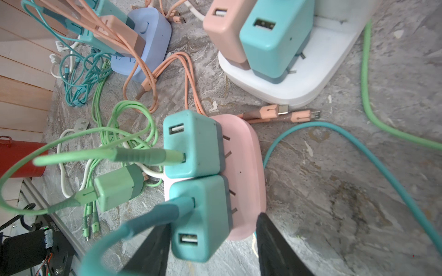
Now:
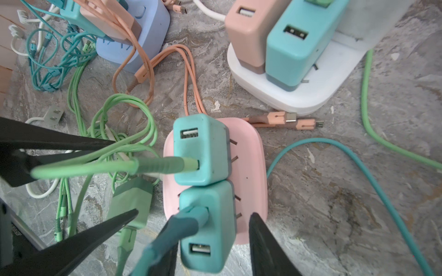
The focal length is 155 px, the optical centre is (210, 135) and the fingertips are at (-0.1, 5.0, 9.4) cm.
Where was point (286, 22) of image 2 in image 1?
[255, 16]
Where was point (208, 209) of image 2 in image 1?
[194, 199]
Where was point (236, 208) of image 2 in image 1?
[231, 203]
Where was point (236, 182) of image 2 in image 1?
[230, 177]
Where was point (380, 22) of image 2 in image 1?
[359, 1]
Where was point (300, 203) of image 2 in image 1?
[299, 199]
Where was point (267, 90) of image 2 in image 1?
[256, 84]
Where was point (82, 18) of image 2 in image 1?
[96, 40]
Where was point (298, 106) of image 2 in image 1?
[289, 98]
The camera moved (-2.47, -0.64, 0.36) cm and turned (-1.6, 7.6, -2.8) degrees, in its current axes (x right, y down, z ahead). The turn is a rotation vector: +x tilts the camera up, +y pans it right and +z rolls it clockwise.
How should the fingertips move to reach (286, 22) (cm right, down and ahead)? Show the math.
Same point in image 1: (255, 16)
Lens distortion: small
Without the rotation = (255, 16) rotated by (1.6, -7.6, 2.8) degrees = (240, 15)
Parallax in x = 240 − 286 = -46 px
Pixels from centre = 240 − 210 = 30 px
Depth = (focal length × move right − pixels from centre × move ahead) ÷ parallax = (155 × (-2.47) − 30 × 0.36) ÷ (-46) = (-382.85 − 10.8) ÷ (-46) = -393.65 ÷ (-46) = 8.6 cm
Right of the camera ≈ 4.2 cm
Down from the camera ≈ -5.9 cm
From the fingertips = (right, down, depth) − fingertips = (4.2, -5.9, 8.6) − (-0.1, 5.0, 9.4) = (4.3, -10.9, -0.8) cm
If I closed now, would that point be between the fingertips? no
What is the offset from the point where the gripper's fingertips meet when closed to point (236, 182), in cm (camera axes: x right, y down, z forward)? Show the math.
Same point in image 1: (230, 177)
Lens distortion: small
Without the rotation = (230, 177) rotated by (1.6, -7.6, 2.8) degrees = (207, 173)
Parallax in x = 207 − 236 = -29 px
Pixels from centre = 207 − 210 = -3 px
Depth = (focal length × move right − pixels from centre × move ahead) ÷ parallax = (155 × (-2.47) − (-3) × 0.36) ÷ (-29) = (-382.85 − (-1.08)) ÷ (-29) = -381.77 ÷ (-29) = 13.2 cm
Right of the camera ≈ 2.2 cm
Down from the camera ≈ 3.8 cm
From the fingertips = (right, down, depth) − fingertips = (2.2, 3.8, 13.2) − (-0.1, 5.0, 9.4) = (2.3, -1.2, 3.8) cm
If I closed now, would that point be between the fingertips? no
